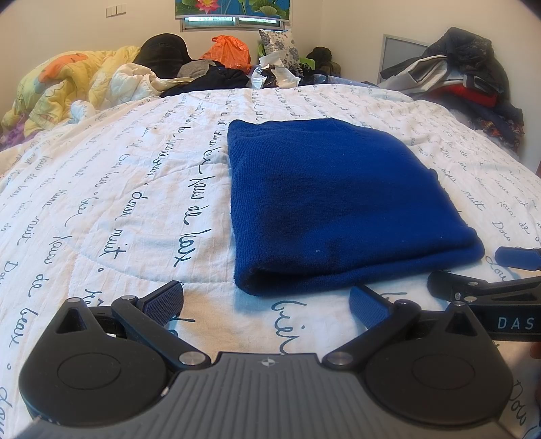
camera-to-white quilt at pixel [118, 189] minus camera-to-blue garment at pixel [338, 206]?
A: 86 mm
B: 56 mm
B
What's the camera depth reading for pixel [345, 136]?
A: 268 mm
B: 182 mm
A
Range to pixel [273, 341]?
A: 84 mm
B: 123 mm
B
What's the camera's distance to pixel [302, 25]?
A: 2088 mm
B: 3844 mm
A
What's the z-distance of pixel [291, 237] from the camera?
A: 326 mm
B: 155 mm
B
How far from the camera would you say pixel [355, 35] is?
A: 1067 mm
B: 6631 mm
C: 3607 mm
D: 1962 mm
D
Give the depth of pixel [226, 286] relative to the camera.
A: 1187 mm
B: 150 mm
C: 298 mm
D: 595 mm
B
